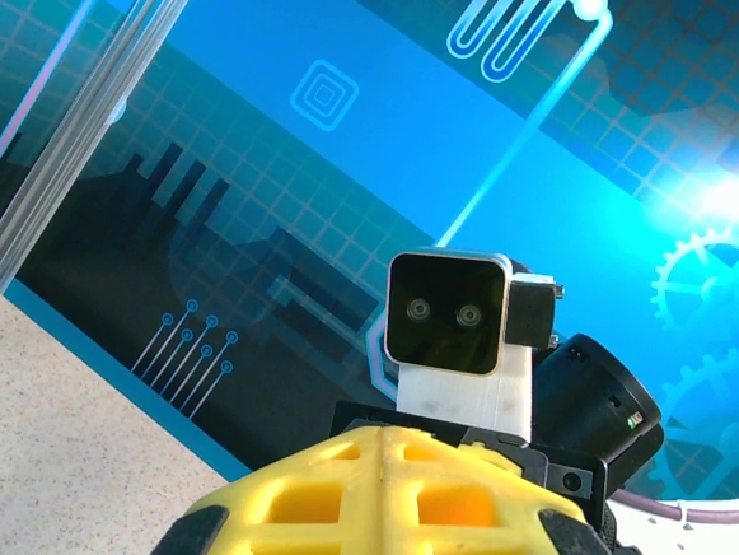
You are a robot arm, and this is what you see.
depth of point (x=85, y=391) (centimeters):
61.3
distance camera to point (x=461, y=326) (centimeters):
17.6
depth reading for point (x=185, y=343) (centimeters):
70.9
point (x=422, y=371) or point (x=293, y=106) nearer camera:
point (x=422, y=371)
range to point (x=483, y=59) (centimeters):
62.3
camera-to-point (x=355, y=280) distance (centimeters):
66.9
